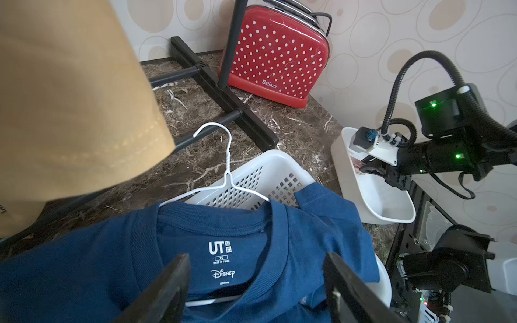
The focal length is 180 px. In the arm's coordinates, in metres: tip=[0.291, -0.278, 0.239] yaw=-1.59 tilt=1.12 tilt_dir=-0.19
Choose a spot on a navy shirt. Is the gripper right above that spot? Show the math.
Navy shirt: at (257, 252)
Spot straight below the gripper: (222, 279)
Offset right in the picture ~ 0.037 m
Offset up in the picture ~ 0.024 m
Picture right, in the arm's axes = (cos(yaw), sin(yaw)) = (cos(-1.59), sin(-1.59)) = (-0.019, -1.000)
Picture up, in the arm's axes = (-sin(yaw), cos(yaw)) = (1.000, -0.019)
Move = offset right * picture right + offset up * picture up = 0.037 * (-0.019, -1.000) + 0.024 * (1.000, -0.019) = (0.023, -0.037) m
New position = tip + move = (0.291, -0.278) + (0.023, -0.037) = (0.314, -0.315) m
Distance to move = sqrt(0.023**2 + (-0.037)**2) = 0.044 m
Lined up (within 0.02 m)? 0.044 >= 0.02, so no
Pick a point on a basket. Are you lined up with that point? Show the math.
Basket: at (271, 174)
Spot straight below the gripper: (222, 279)
Offset right in the picture ~ 0.085 m
Offset up in the picture ~ 0.160 m
Picture right, in the arm's axes = (cos(yaw), sin(yaw)) = (cos(-1.59), sin(-1.59)) = (-0.019, -1.000)
Picture up, in the arm's axes = (-sin(yaw), cos(yaw)) = (1.000, -0.019)
Move = offset right * picture right + offset up * picture up = 0.085 * (-0.019, -1.000) + 0.160 * (1.000, -0.019) = (0.158, -0.088) m
New position = tip + move = (0.291, -0.278) + (0.158, -0.088) = (0.449, -0.366) m
Distance to move = sqrt(0.158**2 + (-0.088)**2) = 0.181 m
Lined up (within 0.02 m)? 0.181 >= 0.02, so no
